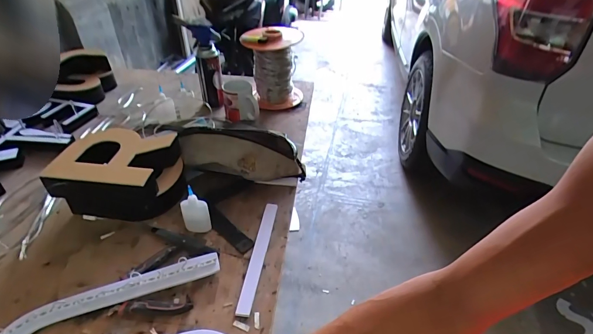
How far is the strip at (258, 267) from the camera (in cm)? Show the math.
Edges: (271, 203), (241, 316)
Physical span parallel to the image plane: about 20.4 cm
Span in pixels = sqrt((271 - 241)^2 + (316 - 203)^2) = 117 px
Focal length: about 330 px
Distance = focal length * physical span / span in pixels = 330 * 20.4 / 117 = 57.5 cm
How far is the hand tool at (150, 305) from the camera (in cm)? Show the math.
Edges: (107, 311), (193, 304)
Physical span parallel to the image plane: about 12.7 cm
Span in pixels = sqrt((193 - 107)^2 + (311 - 304)^2) = 86 px
Distance = focal length * physical span / span in pixels = 330 * 12.7 / 86 = 48.7 cm
